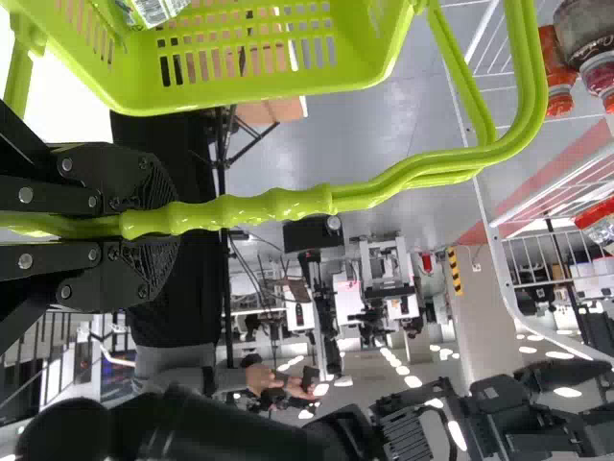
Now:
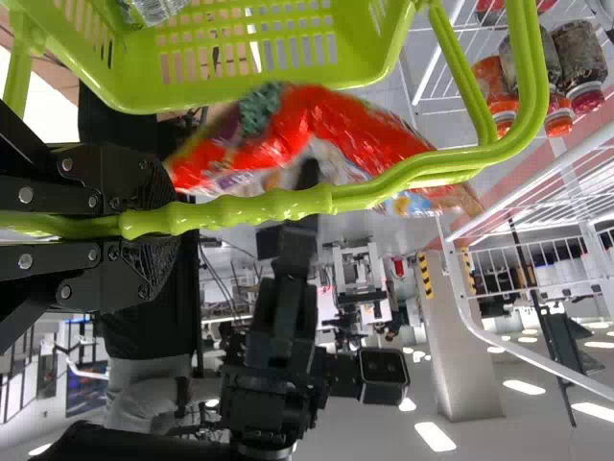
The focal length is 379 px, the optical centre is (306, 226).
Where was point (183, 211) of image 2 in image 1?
moved
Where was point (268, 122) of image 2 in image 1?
moved
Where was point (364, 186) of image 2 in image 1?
moved
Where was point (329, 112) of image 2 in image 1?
moved
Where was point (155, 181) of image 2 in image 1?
on the gripper
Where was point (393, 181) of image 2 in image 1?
moved
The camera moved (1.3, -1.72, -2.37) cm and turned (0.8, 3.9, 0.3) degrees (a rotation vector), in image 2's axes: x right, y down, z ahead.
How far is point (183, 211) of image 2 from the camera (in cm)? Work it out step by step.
In image 1: it moved, so can't triangulate
Depth by eye: about 14.3 cm
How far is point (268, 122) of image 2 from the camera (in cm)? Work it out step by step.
In image 1: it moved, so can't triangulate
Depth by eye: about 22.3 cm
